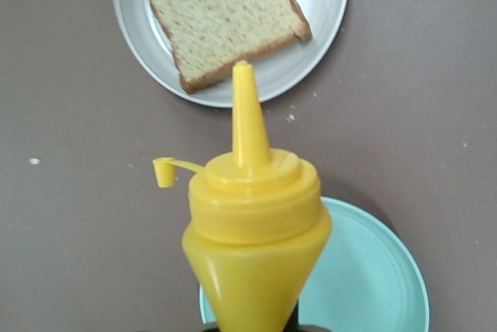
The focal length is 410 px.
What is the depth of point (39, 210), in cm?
41.9
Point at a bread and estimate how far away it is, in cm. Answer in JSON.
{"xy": [225, 7], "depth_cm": 33.0}
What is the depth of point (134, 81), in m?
0.38
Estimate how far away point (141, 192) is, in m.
0.39
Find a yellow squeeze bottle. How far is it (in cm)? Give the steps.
Pixel: (258, 231)
Edge pixels: (189, 259), (326, 211)
Size in pixels = √((326 - 189)² + (259 - 211)²) = 145 px
Physical size ≈ 3.9 cm
Depth = focal length · physical size / size in pixels = 410 · 3.9 / 145 = 11.0 cm
